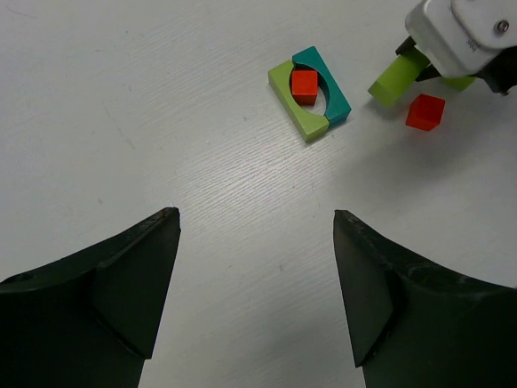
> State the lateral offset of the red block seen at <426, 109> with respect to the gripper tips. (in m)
For the red block seen at <426, 109>: 0.154 m to the right.
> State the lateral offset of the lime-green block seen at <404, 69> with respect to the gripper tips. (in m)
For the lime-green block seen at <404, 69>: 0.124 m to the right.
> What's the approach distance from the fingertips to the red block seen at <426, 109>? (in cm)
The red block seen at <426, 109> is 17.5 cm ahead.
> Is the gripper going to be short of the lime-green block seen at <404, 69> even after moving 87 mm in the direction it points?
yes
